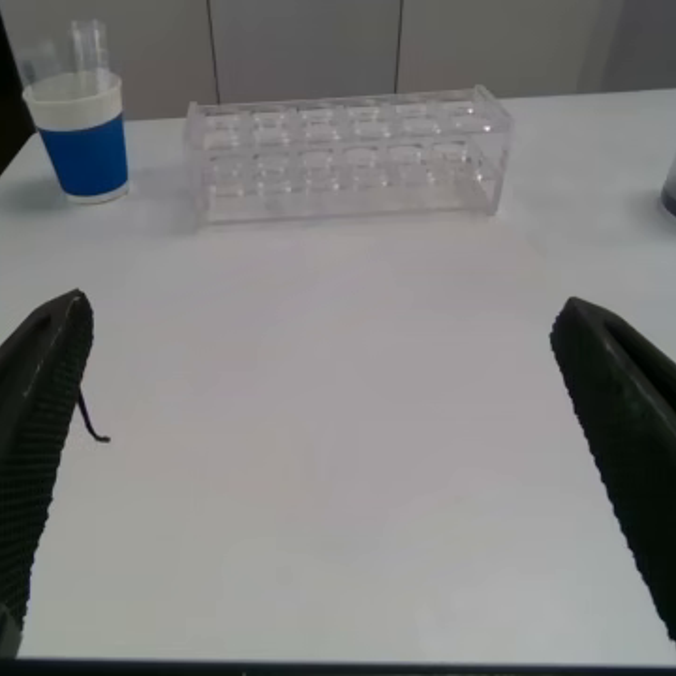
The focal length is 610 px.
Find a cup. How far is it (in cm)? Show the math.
Location: (74, 85)
Edge pixels: (60, 49), (105, 200)
Apparent span = √((105 − 60)² + (200 − 49)²) = 158 px
Real span ≈ 12.2 cm
Distance = focal length × real span / apparent span = 610 × 12.2 / 158 = 47.1 cm
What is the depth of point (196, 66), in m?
1.306
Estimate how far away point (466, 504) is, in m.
0.280
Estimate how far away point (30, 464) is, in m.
0.088
